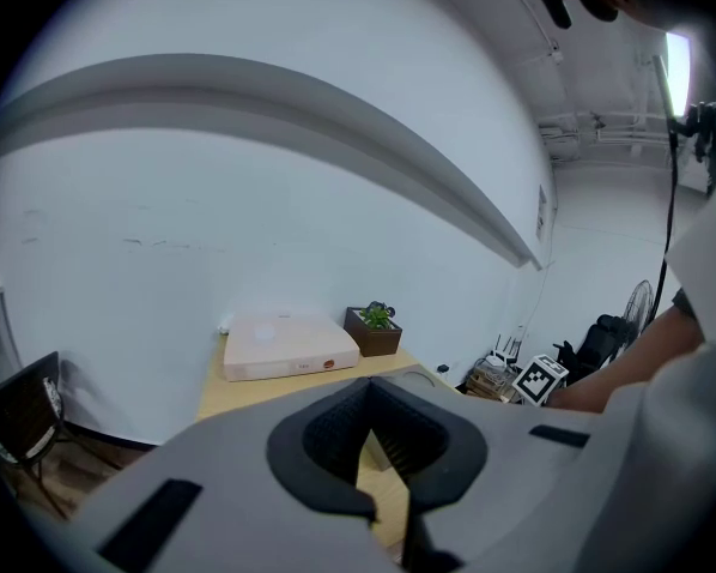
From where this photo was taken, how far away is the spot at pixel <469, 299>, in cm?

111 centimetres

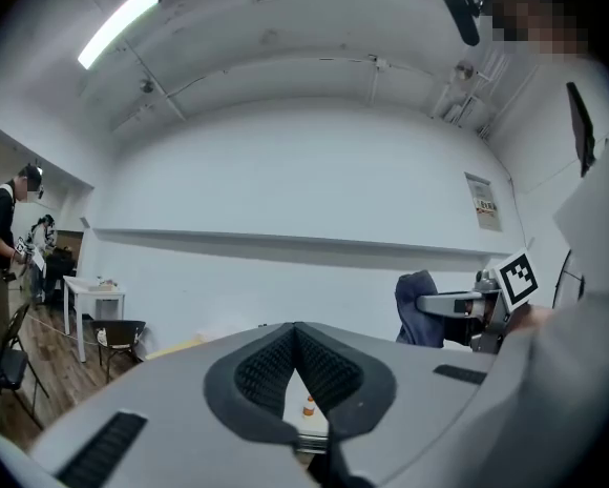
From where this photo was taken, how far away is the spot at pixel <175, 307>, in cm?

107 centimetres

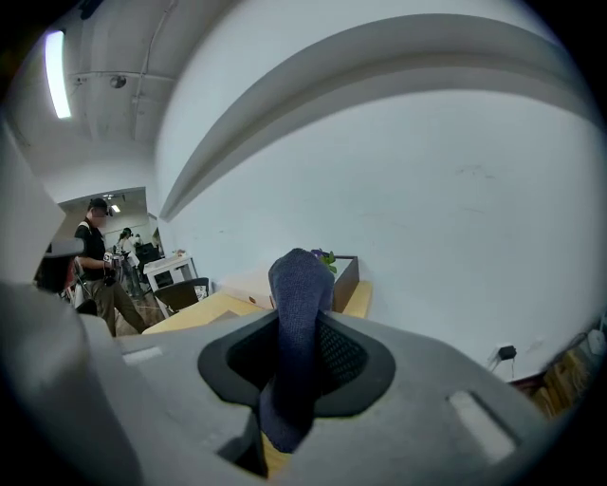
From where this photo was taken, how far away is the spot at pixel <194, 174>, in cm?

88 centimetres

